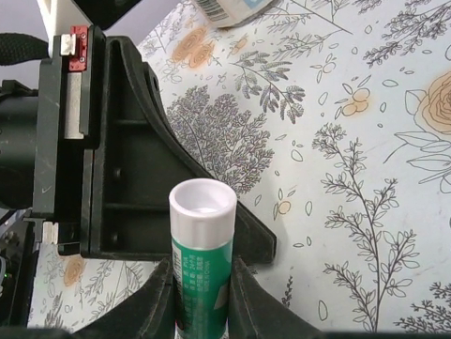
**open gripper how much for the small white cap seen at <202, 202> in cm?**
1.8 cm

